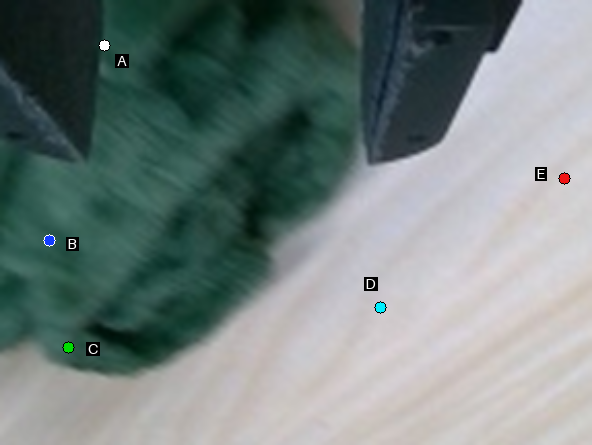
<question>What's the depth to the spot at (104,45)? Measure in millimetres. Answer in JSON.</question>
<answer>{"result_mm": 147}</answer>
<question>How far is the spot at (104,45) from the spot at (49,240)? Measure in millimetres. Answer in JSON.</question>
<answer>{"result_mm": 46}</answer>
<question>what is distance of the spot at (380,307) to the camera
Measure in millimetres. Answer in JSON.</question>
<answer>{"result_mm": 258}</answer>
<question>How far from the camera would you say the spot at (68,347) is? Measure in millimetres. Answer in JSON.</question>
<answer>{"result_mm": 190}</answer>
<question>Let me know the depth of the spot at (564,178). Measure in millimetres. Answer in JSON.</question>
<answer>{"result_mm": 217}</answer>
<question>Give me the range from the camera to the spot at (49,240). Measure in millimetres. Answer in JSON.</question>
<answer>{"result_mm": 170}</answer>
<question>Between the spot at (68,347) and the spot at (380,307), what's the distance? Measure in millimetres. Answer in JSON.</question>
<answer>{"result_mm": 105}</answer>
